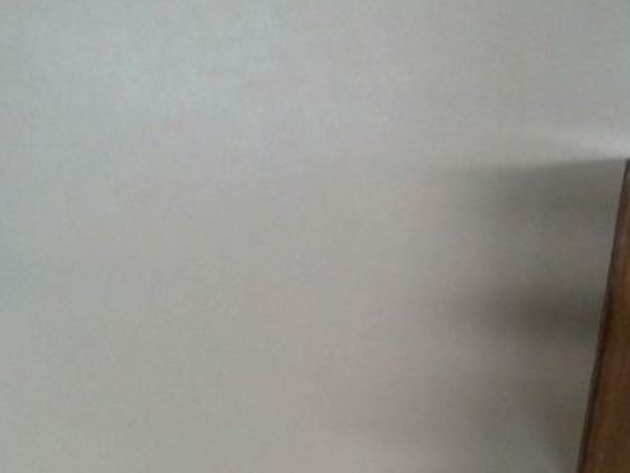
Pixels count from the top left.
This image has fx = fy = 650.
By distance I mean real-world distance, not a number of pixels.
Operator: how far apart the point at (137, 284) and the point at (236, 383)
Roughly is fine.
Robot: My estimate is 137mm.
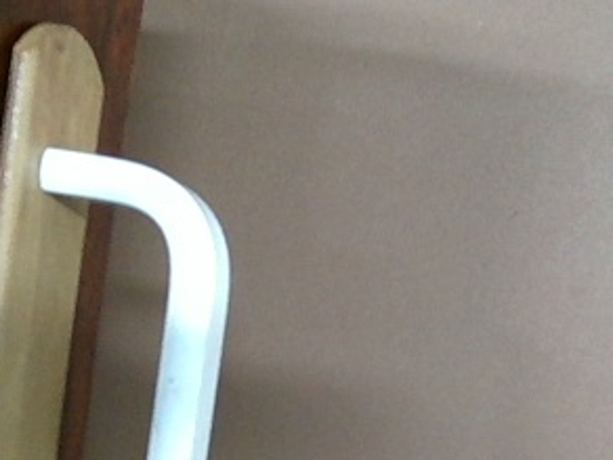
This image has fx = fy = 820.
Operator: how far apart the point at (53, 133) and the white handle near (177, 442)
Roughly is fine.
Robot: My estimate is 59mm.
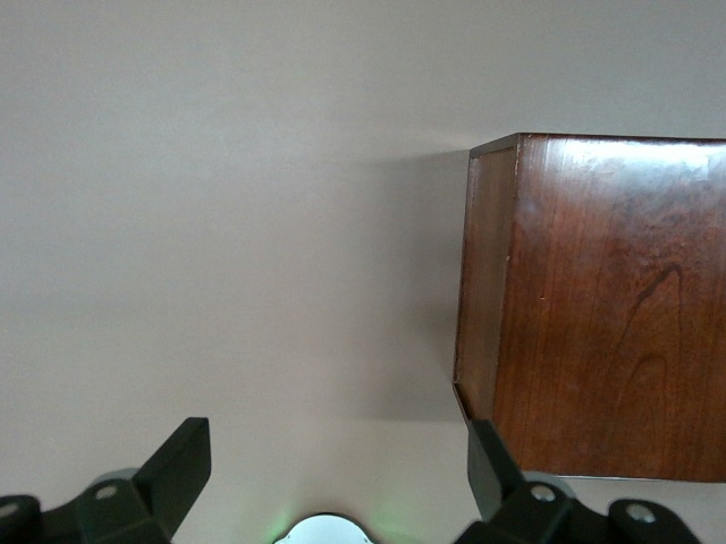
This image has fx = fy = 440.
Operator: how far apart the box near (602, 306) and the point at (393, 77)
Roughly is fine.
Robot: My estimate is 385mm.
